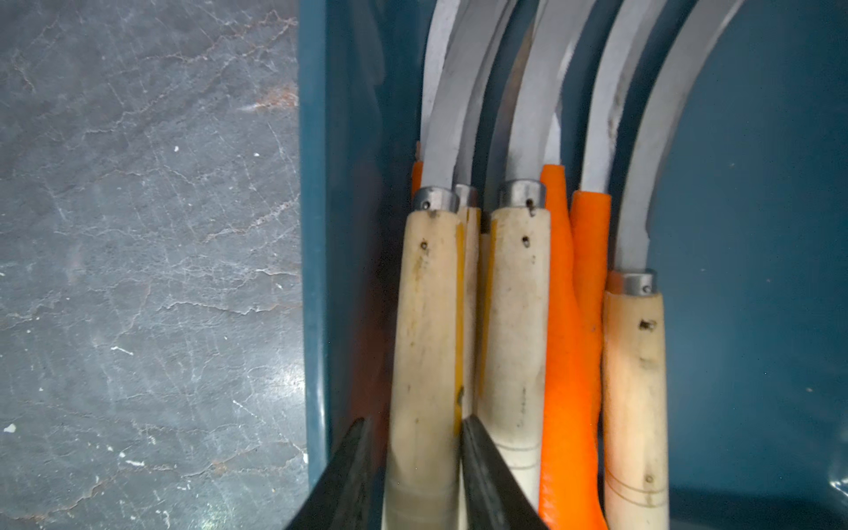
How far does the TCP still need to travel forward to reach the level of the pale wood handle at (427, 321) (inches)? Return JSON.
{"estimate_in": 0.4}
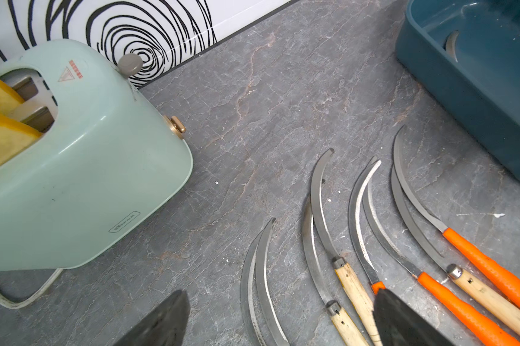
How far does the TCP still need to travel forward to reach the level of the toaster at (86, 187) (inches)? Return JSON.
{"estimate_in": 4.3}
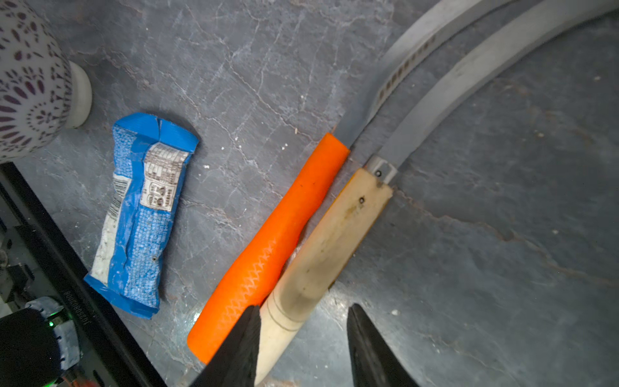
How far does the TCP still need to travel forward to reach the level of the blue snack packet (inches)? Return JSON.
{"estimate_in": 2.3}
